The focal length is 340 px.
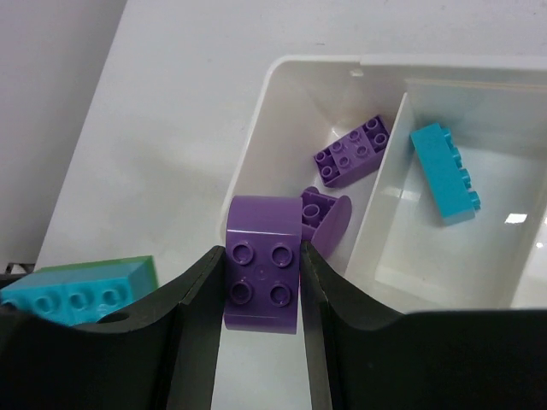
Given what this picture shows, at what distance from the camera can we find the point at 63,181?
608 mm

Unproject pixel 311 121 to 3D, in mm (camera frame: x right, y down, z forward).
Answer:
(30, -70, 277)

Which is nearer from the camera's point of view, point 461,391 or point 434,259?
point 461,391

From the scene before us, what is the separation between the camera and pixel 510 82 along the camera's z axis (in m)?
0.166

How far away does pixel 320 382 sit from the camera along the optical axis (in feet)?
0.259

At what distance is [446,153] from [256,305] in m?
0.159

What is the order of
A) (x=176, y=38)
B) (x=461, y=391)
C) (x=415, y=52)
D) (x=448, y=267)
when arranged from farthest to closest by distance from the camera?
1. (x=176, y=38)
2. (x=415, y=52)
3. (x=448, y=267)
4. (x=461, y=391)

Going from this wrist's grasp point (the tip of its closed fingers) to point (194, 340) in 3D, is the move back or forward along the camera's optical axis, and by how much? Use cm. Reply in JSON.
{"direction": "back", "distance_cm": 6.1}

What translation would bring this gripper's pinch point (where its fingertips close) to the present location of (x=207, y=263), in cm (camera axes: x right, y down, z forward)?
(-1.9, 0.1, -3.0)

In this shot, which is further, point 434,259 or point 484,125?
point 434,259

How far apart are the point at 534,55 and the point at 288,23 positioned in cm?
22.5

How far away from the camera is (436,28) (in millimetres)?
271

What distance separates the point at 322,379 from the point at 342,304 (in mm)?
17

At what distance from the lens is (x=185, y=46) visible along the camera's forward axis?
442 mm

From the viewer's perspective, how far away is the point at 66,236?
20.32 inches

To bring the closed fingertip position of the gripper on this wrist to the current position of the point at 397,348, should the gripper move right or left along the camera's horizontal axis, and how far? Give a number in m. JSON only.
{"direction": "right", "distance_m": 0.019}

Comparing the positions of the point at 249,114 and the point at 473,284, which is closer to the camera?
the point at 473,284

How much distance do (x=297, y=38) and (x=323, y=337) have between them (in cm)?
33.9

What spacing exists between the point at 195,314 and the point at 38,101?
621 millimetres

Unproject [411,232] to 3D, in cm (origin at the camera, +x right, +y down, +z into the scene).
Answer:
(10.1, 1.9, 24.9)

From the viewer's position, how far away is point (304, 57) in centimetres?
22.8

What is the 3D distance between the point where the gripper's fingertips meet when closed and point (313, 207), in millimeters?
113

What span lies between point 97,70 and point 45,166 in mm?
192

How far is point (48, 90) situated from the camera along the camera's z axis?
0.553 meters

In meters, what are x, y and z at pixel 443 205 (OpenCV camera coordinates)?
(0.106, -0.001, 0.211)

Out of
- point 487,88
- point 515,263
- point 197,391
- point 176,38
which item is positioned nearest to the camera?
point 197,391

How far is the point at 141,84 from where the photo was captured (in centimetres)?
48.1
